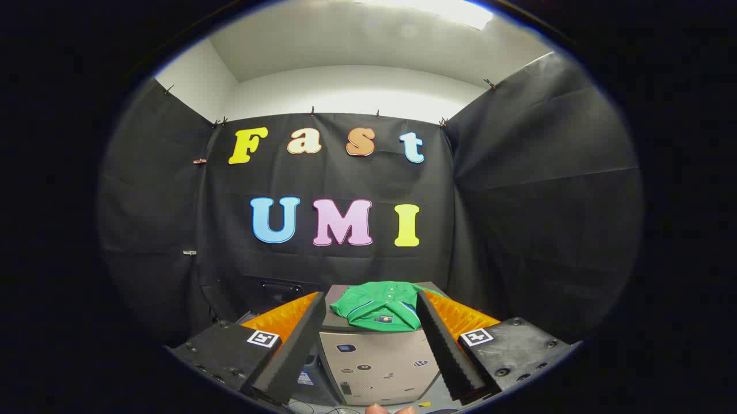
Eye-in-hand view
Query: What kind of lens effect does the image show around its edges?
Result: It has a wide fisheye look, with a curved view and black surroundings.
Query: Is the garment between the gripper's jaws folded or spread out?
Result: Folded
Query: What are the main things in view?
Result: Colourful letters, black curtains, a green shirt, gripper jaws with printed markers
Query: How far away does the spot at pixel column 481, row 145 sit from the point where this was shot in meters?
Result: Approx. 0.849 m
